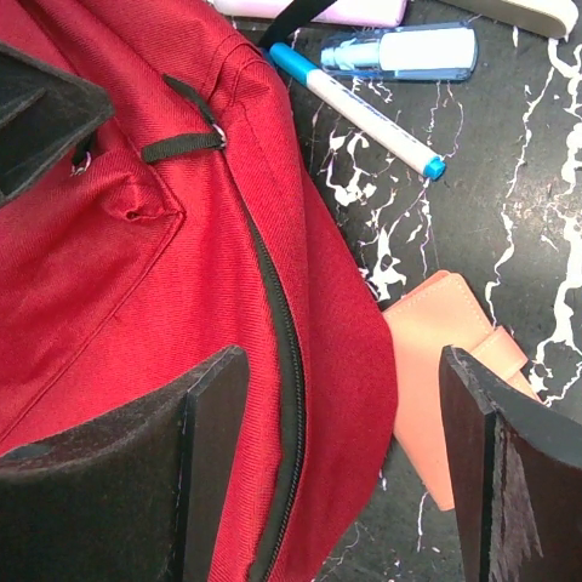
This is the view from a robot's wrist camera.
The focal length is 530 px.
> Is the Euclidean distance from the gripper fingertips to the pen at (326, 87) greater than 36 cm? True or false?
False
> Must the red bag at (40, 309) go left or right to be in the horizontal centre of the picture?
Right
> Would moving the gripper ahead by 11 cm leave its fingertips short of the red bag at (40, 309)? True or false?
False
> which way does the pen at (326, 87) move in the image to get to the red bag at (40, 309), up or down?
Down
